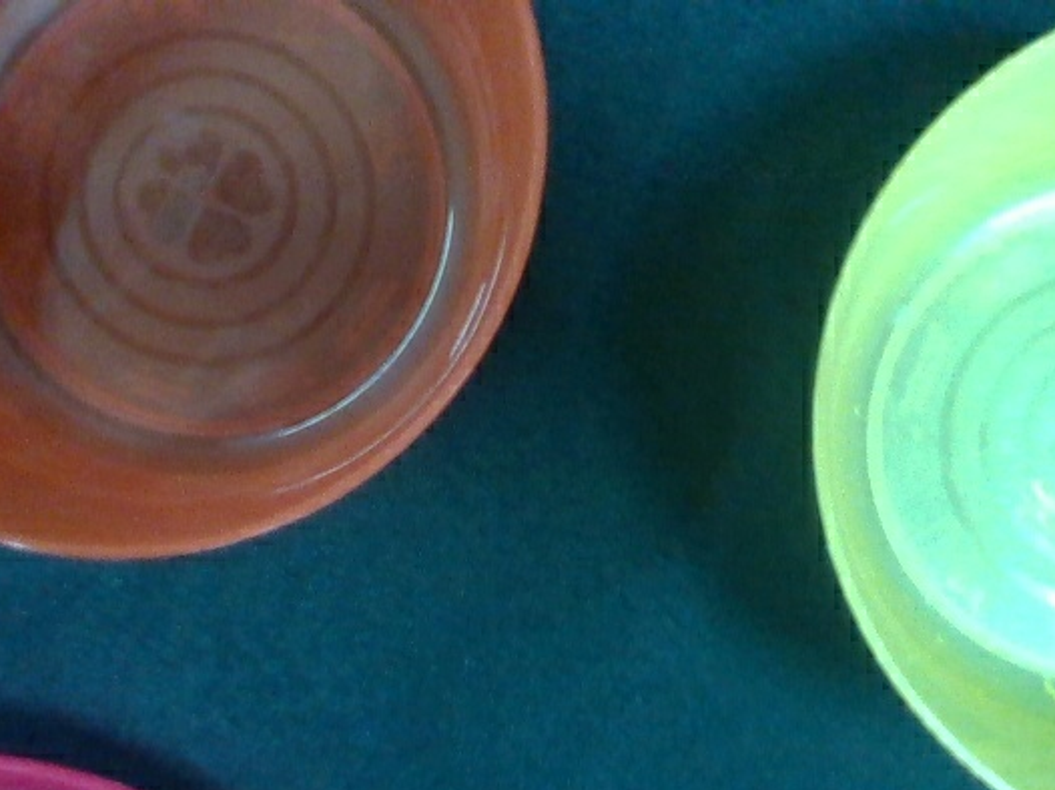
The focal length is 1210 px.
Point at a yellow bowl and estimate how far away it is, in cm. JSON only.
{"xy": [1011, 440], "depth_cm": 21.2}
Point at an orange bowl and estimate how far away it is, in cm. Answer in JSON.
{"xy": [207, 239], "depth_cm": 21.4}
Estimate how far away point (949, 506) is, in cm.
21.2
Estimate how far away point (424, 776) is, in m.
0.21
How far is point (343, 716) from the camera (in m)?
0.22
